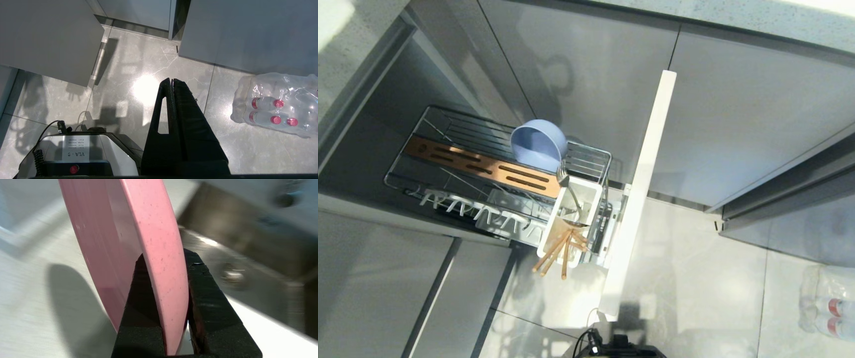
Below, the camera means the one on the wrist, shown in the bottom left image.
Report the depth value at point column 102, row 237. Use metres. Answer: 0.200m.
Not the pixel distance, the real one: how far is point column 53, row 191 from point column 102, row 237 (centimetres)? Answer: 26.2cm.
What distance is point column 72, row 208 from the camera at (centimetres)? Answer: 20.4cm.
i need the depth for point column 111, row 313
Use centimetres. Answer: 22.8cm.
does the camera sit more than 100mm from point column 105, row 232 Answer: Yep.
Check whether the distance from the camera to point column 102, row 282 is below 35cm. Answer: Yep.
